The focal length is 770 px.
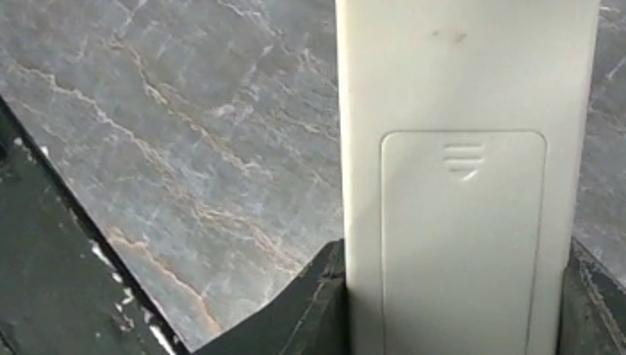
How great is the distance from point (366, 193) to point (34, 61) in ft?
1.185

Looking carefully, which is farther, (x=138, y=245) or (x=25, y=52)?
(x=25, y=52)

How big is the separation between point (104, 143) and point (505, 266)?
32.3cm

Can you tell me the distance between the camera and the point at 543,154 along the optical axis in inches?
4.31

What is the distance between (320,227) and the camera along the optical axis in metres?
0.361

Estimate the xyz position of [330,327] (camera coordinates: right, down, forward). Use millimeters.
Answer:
(3, 21, 109)

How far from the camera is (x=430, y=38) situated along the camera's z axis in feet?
0.339

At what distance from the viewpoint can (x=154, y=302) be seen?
0.385 meters

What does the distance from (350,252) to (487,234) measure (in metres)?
0.021

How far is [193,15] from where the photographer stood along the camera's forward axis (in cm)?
40.7

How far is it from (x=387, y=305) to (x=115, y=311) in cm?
29.0

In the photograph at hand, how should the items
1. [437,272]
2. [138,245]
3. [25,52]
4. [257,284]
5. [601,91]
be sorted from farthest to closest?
[25,52] → [138,245] → [257,284] → [601,91] → [437,272]

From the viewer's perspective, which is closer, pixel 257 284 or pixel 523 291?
pixel 523 291

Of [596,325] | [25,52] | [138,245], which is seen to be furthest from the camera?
[25,52]

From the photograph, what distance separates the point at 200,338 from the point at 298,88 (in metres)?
0.125

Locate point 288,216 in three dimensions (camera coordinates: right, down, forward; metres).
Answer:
(-0.010, 0.018, 0.368)

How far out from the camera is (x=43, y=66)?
1.425 ft

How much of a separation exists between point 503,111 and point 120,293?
0.314 meters

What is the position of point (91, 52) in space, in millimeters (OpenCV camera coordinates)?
(-111, -65, 425)

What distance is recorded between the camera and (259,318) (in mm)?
104

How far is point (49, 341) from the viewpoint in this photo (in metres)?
0.399

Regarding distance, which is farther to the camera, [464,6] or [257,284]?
[257,284]

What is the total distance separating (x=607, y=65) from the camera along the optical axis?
0.324 meters
